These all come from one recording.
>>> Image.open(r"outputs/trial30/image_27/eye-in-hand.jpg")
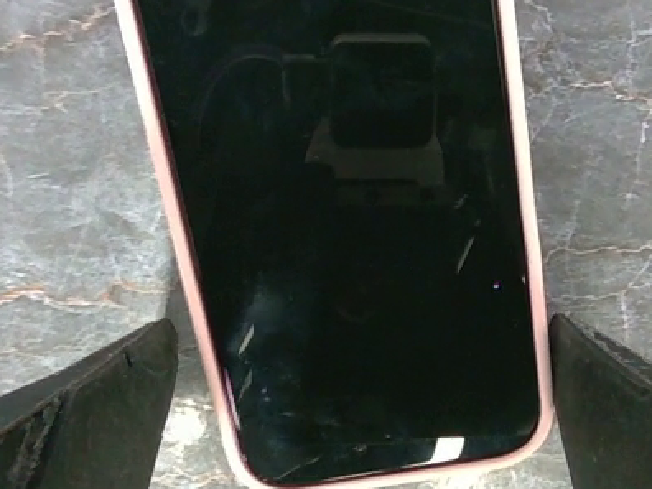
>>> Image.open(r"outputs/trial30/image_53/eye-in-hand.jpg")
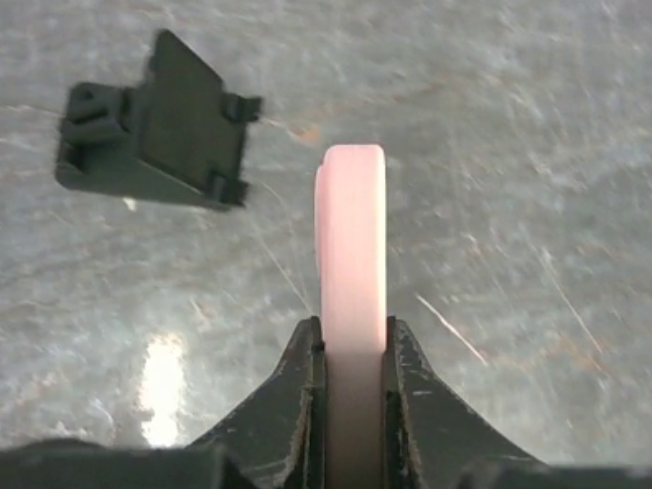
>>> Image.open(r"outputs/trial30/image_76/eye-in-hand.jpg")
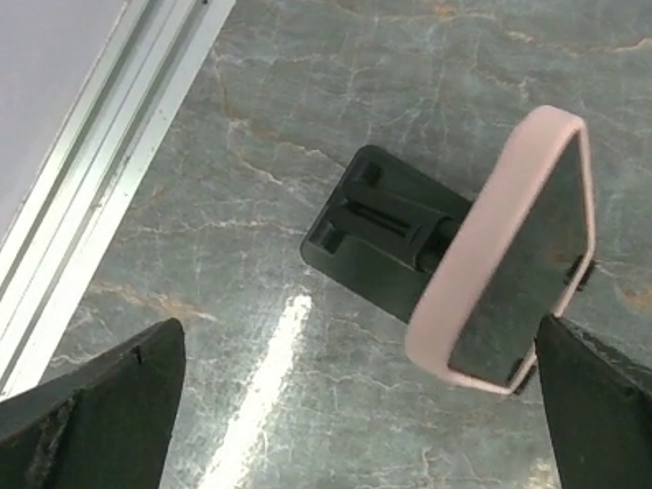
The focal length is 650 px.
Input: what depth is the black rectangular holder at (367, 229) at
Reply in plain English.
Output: The z-distance from the camera to the black rectangular holder at (367, 229) is 29.3 centimetres.
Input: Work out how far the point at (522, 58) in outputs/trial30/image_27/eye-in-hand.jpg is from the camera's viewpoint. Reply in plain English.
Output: In camera coordinates, the point at (522, 58) in outputs/trial30/image_27/eye-in-hand.jpg has a depth of 13.5 centimetres.
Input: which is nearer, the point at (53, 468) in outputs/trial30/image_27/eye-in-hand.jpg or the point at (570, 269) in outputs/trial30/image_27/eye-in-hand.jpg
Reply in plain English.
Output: Between the point at (53, 468) in outputs/trial30/image_27/eye-in-hand.jpg and the point at (570, 269) in outputs/trial30/image_27/eye-in-hand.jpg, the lens is nearest to the point at (53, 468) in outputs/trial30/image_27/eye-in-hand.jpg.
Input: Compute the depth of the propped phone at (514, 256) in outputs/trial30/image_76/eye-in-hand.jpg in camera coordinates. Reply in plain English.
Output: Seen from the camera, the propped phone at (514, 256) in outputs/trial30/image_76/eye-in-hand.jpg lies at a depth of 16.4 centimetres.
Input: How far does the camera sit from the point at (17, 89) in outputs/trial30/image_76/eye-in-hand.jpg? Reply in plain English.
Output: The camera sees the point at (17, 89) in outputs/trial30/image_76/eye-in-hand.jpg at a depth of 33.1 centimetres.
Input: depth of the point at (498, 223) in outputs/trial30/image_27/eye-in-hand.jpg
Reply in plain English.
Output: The distance from the camera to the point at (498, 223) in outputs/trial30/image_27/eye-in-hand.jpg is 13.2 centimetres.
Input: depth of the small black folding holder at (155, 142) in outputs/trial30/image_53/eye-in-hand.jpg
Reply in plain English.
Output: In camera coordinates, the small black folding holder at (155, 142) in outputs/trial30/image_53/eye-in-hand.jpg has a depth of 31.2 centimetres.
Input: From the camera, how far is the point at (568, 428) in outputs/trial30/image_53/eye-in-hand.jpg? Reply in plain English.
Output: The photo places the point at (568, 428) in outputs/trial30/image_53/eye-in-hand.jpg at a depth of 44.7 centimetres.
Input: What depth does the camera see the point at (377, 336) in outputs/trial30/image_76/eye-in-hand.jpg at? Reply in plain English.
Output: From where the picture was taken, the point at (377, 336) in outputs/trial30/image_76/eye-in-hand.jpg is about 33.3 centimetres away.
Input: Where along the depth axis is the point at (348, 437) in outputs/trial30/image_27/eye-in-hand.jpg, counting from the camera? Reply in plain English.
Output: The depth of the point at (348, 437) in outputs/trial30/image_27/eye-in-hand.jpg is 14.5 centimetres.
